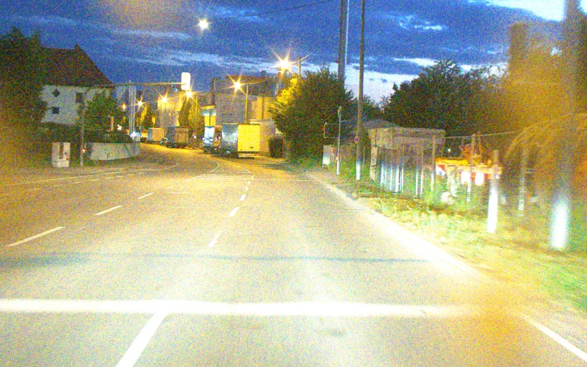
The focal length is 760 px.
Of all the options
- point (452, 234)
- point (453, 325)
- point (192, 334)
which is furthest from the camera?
point (452, 234)

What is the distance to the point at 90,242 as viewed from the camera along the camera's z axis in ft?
41.4

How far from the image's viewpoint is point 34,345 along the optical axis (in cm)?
602

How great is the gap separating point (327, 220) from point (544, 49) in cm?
3071

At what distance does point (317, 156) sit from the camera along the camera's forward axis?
64.9 metres

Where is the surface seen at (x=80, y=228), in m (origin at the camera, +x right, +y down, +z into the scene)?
(-4.12, 0.82, 14.82)

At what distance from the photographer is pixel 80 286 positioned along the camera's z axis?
853cm

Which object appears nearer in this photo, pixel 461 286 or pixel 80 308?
pixel 80 308

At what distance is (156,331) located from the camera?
6.51m

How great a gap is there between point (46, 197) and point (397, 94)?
59.8 metres

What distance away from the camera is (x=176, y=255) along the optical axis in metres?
11.3

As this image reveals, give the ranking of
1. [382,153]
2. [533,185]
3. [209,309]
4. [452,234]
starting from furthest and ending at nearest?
[382,153]
[533,185]
[452,234]
[209,309]

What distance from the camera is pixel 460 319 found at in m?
7.29

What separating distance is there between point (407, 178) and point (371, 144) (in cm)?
1511

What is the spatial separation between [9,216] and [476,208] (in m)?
10.5

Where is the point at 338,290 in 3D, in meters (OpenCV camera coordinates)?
(0.50, 1.15, 8.61)

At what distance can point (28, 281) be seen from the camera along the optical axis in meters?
8.87

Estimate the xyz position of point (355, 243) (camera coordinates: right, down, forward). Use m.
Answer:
(1.09, 1.00, 13.38)

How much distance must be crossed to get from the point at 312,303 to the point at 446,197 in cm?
1323

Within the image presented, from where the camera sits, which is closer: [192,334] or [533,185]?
[192,334]

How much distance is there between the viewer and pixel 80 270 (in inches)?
385

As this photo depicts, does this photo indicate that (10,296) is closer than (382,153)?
Yes

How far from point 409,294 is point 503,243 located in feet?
12.6
